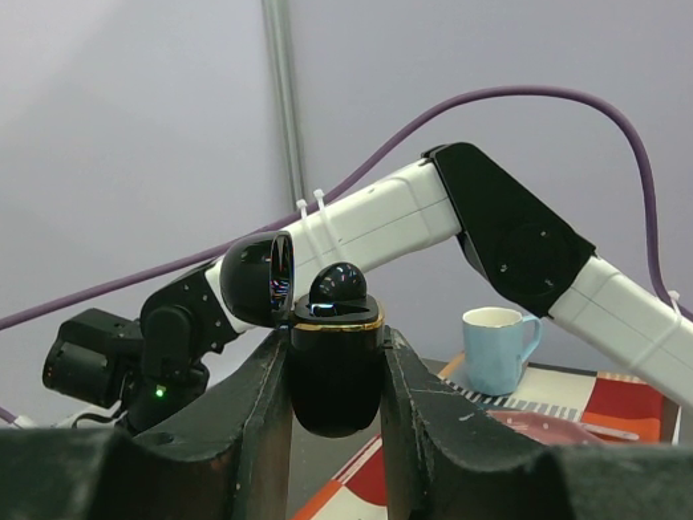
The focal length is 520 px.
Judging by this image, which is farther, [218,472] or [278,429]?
[278,429]

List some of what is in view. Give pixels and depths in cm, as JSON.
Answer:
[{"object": "black charging case", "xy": [335, 380], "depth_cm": 11.3}]

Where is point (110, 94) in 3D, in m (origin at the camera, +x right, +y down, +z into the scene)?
(-0.341, -0.239, 0.745)

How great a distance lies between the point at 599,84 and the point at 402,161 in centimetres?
32.3

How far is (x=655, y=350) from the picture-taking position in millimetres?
370

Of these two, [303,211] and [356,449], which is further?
[356,449]

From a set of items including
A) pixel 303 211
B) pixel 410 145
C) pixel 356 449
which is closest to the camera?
pixel 303 211

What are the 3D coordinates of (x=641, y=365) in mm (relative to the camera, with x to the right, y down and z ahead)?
(213, 76, 373)

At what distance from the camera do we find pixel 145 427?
1.255 ft

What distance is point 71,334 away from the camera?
15.62 inches

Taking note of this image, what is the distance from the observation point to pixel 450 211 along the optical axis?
1.160 ft

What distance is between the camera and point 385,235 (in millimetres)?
365

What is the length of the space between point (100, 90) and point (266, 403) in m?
0.771

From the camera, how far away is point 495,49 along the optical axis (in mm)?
783

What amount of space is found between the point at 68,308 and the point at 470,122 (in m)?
0.658

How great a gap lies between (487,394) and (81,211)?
0.630 meters

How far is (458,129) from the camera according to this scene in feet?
2.762

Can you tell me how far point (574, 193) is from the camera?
0.758 meters
